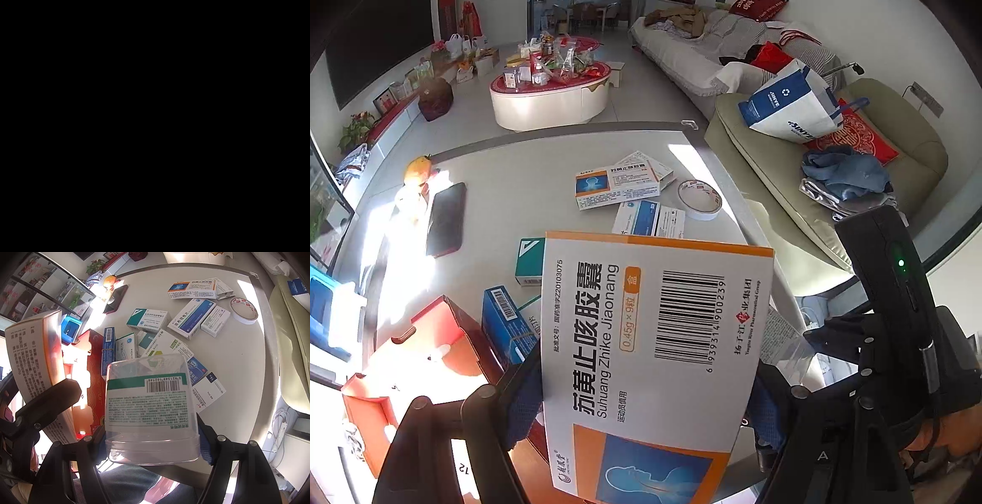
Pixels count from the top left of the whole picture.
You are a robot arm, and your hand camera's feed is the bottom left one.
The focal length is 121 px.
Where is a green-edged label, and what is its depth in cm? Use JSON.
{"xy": [149, 403], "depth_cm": 9.6}
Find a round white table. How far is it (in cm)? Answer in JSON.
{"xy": [242, 360], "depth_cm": 22.5}
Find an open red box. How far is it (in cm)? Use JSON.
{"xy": [93, 368], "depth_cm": 29.0}
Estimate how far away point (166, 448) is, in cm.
8.2
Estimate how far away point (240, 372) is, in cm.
22.4
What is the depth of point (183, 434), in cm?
8.4
